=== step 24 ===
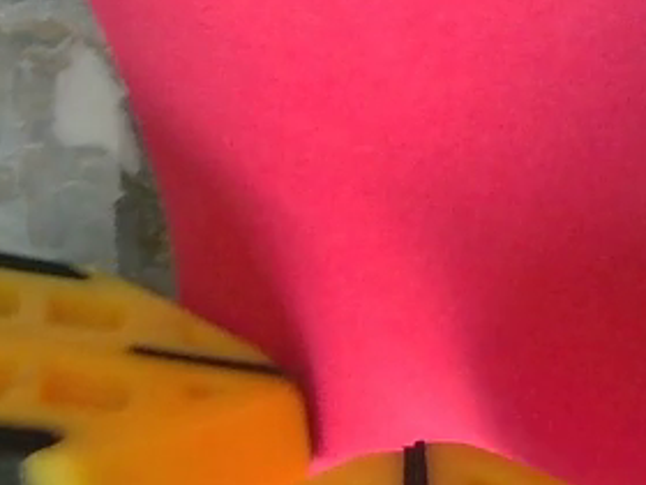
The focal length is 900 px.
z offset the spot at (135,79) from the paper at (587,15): 5.1 centimeters
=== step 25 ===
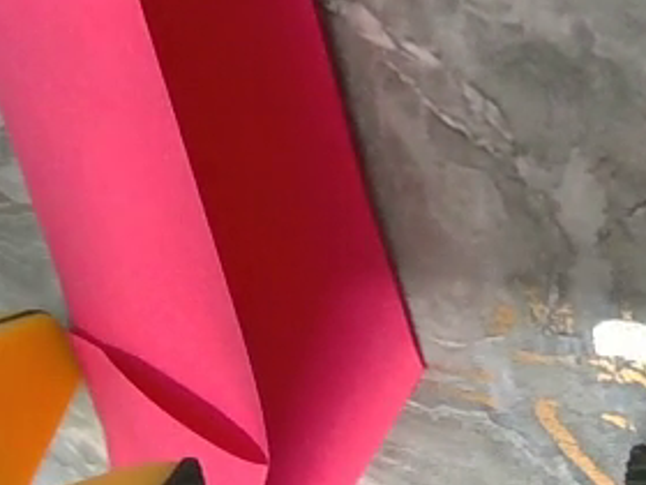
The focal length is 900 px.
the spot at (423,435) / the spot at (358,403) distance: 1.3 centimeters
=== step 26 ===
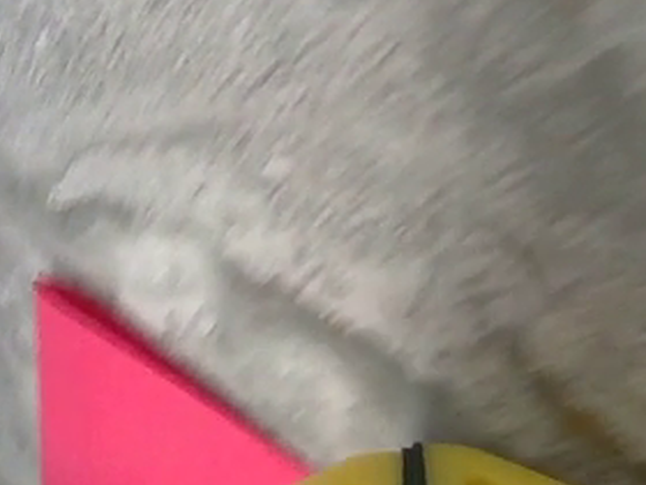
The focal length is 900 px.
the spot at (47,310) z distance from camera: 14.8 centimeters
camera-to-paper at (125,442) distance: 14.0 centimeters
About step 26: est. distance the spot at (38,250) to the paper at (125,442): 3.3 centimeters
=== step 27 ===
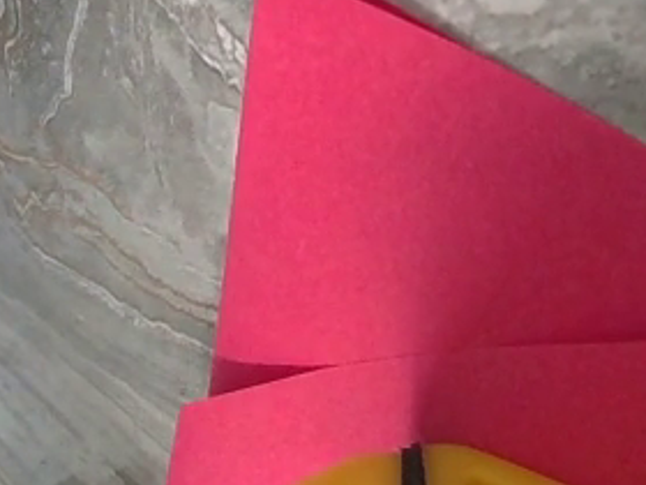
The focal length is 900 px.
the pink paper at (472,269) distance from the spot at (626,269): 1.5 centimeters
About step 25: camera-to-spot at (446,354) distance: 11.3 centimeters
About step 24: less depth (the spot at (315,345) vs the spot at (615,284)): the spot at (615,284)
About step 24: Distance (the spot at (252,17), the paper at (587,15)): 4.4 centimeters
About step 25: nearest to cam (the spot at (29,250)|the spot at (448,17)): the spot at (448,17)
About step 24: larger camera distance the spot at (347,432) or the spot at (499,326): the spot at (347,432)
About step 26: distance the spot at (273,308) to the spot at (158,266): 2.3 centimeters
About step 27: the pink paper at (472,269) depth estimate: 8.0 centimeters
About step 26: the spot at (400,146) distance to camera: 8.8 centimeters
